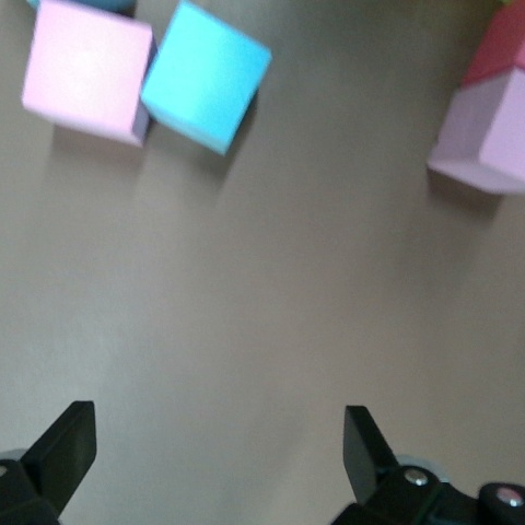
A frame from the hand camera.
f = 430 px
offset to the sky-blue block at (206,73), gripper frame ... 0.01 metres left, 0.17 metres up, 0.10 metres forward
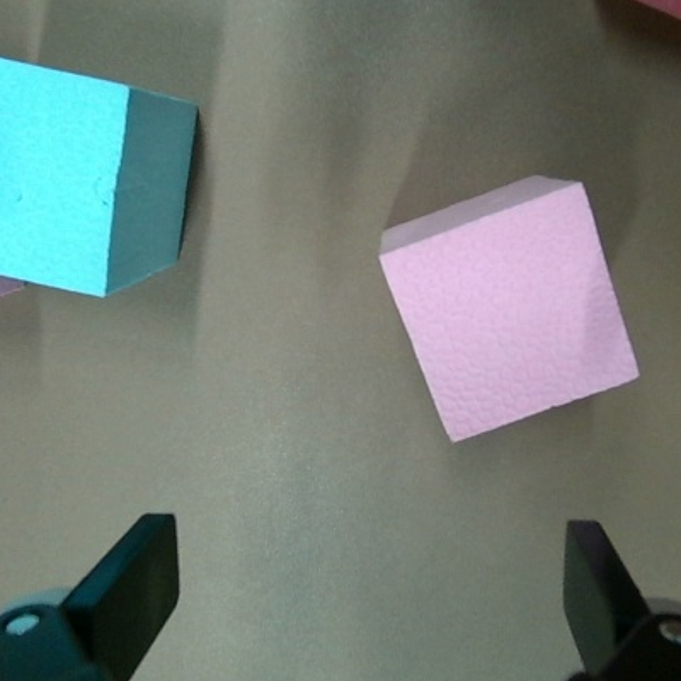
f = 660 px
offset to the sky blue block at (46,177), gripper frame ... 0.09 metres left, 0.10 metres up, 0.02 metres forward
